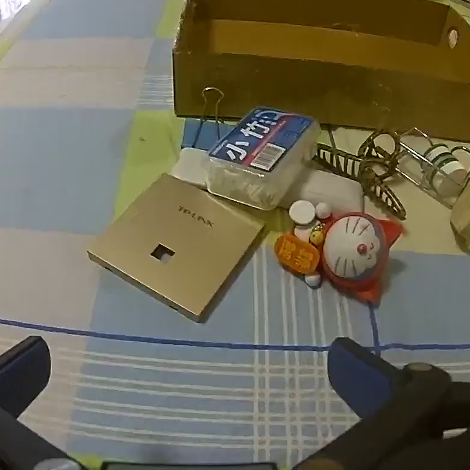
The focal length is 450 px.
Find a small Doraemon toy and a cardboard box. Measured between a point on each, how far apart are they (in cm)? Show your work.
Small Doraemon toy: pixel (357, 242), depth ~ 25.5 cm
Cardboard box: pixel (384, 76), depth ~ 33.7 cm
Gap in the image plane ~ 15.1 cm
Depth gap = 33.7 - 25.5 = 8.2 cm
Distance = sqrt(gap in the image plane**2 + depth gap**2) = sqrt(15.1**2 + 8.2**2) = 17.2 cm
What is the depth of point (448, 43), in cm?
47.7
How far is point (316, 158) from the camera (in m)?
0.361
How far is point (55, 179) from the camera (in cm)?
34.4
